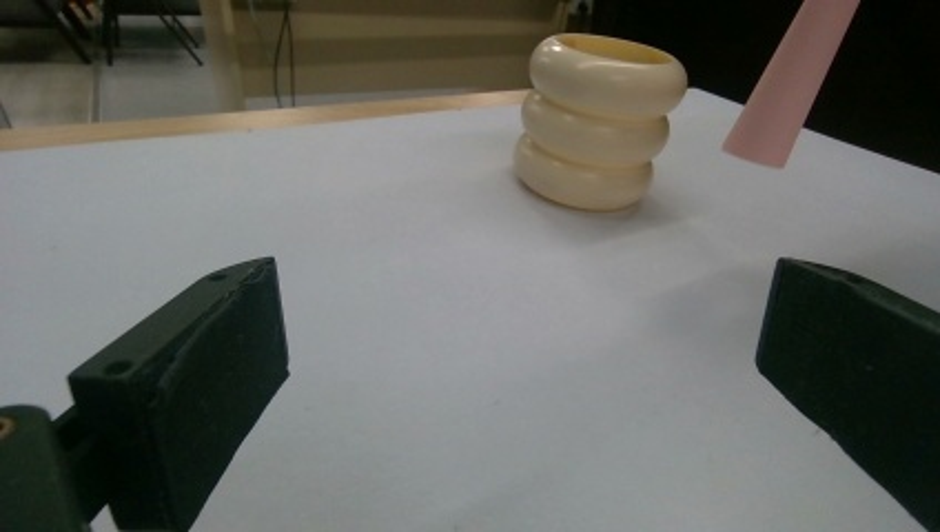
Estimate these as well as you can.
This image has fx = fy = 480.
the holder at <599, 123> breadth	3.9 in
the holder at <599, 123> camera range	11.9 in
